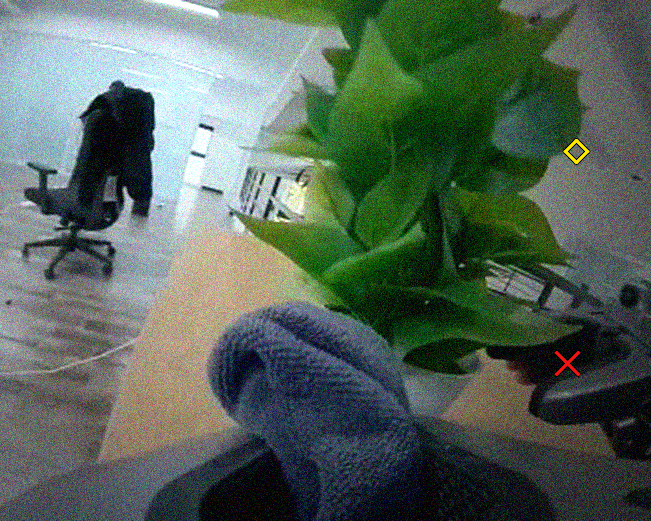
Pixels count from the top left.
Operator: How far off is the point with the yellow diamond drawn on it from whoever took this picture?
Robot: 4.36 m.
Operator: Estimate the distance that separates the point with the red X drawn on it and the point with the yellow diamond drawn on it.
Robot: 6.74 m.
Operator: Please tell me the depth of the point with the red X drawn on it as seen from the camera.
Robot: 0.19 m.
